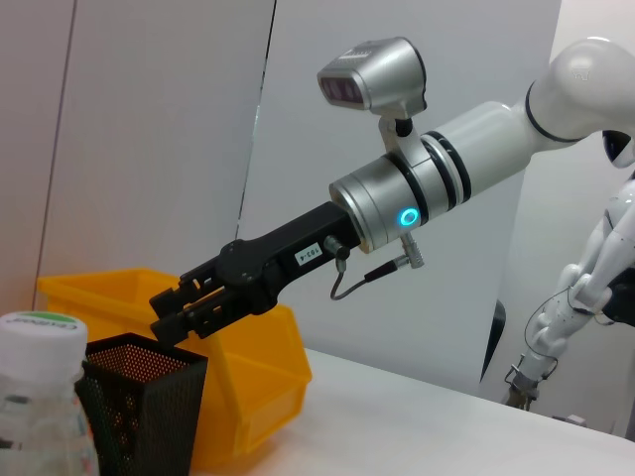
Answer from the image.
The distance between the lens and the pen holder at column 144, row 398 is 14.5in.
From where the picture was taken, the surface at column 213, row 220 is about 34.2in away.
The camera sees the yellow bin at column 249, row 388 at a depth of 23.0in.
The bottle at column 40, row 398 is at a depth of 8.5in.
